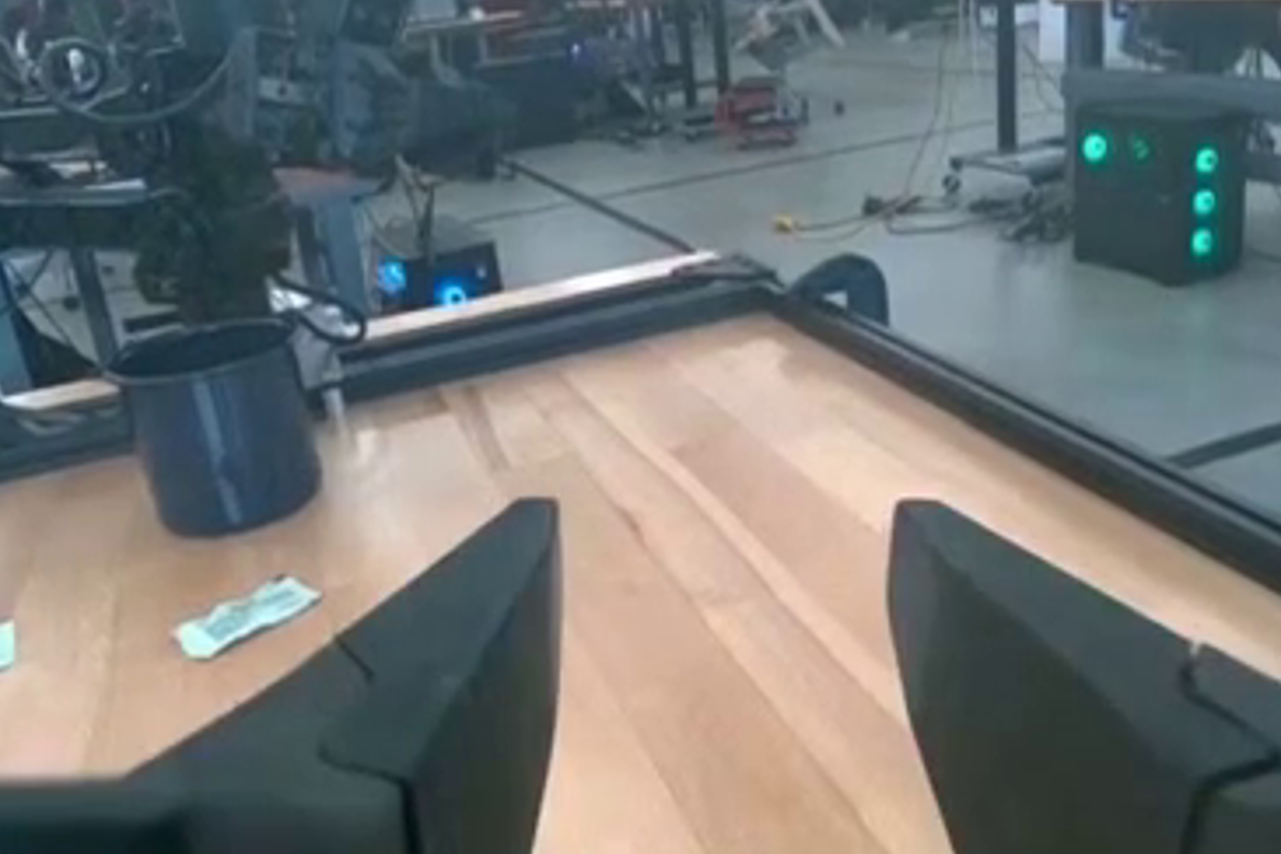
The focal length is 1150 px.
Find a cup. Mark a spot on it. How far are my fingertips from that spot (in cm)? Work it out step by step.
Where the fingertips would meet: at (748, 578), depth ≈ 10.9 cm
Cup: at (218, 428), depth ≈ 56.6 cm
Ahead = object depth - fingertip depth = 56.6 - 10.9 = 45.7 cm
Right of the fingertips ≈ -21.8 cm
Down from the fingertips ≈ 0.4 cm
Distance = √(ahead² + right² + down²) = √(45.7² + (-21.8)² + 0.4²) = 50.6 cm
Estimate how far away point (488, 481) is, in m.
0.614
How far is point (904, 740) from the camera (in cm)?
38.0
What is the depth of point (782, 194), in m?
4.305
